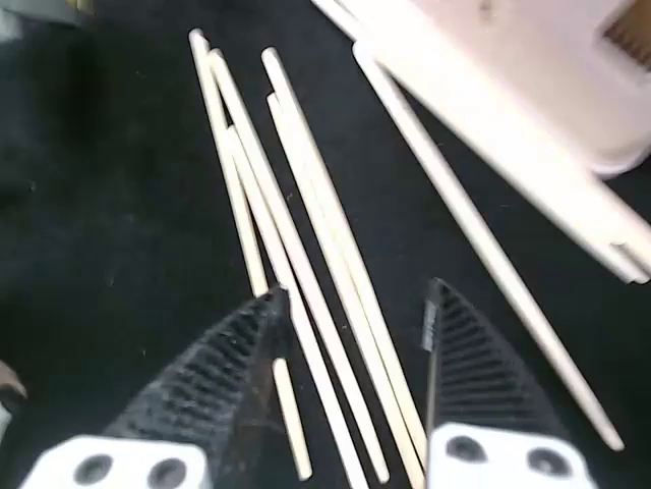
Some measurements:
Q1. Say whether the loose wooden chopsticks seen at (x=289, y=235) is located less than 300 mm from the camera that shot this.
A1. Yes

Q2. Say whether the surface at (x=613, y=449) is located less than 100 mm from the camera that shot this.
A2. No

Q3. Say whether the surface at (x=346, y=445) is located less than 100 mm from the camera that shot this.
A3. No

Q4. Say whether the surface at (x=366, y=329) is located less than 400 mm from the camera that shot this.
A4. Yes

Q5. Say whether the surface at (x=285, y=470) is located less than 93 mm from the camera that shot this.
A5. No

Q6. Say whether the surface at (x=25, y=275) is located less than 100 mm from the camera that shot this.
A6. No

